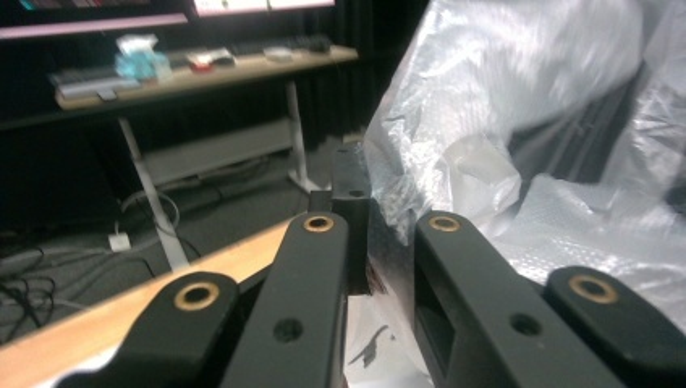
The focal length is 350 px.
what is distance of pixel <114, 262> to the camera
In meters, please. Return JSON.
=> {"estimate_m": 1.454}
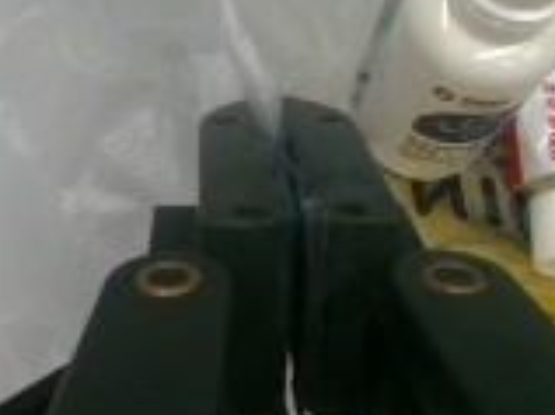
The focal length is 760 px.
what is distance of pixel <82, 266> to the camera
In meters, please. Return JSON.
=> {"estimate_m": 0.169}
